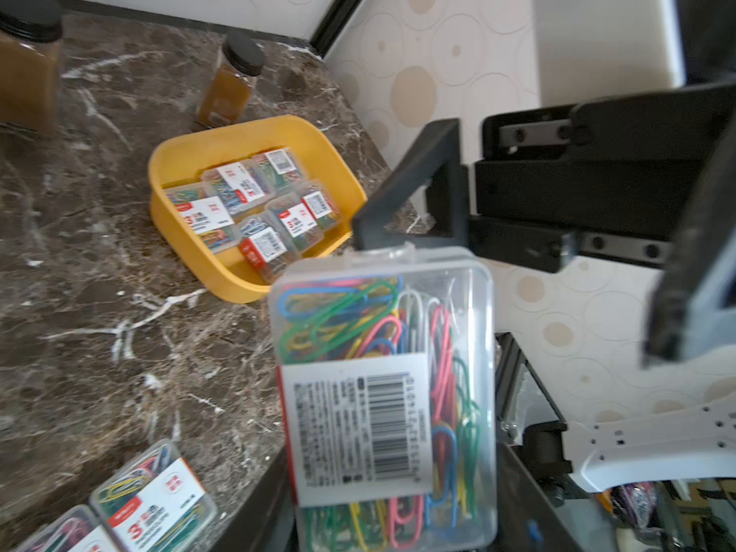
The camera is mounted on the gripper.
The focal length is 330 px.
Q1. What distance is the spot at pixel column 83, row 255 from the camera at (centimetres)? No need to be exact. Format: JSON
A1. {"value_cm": 30}

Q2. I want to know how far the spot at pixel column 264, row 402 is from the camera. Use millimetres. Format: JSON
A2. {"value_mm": 343}

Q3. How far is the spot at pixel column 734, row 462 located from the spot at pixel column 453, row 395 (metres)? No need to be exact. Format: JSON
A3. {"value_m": 0.43}

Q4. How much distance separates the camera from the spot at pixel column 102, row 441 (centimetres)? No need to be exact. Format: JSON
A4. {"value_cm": 26}

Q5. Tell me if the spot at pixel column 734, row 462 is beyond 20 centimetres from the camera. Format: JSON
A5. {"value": true}

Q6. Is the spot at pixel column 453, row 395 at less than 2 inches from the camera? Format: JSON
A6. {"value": false}

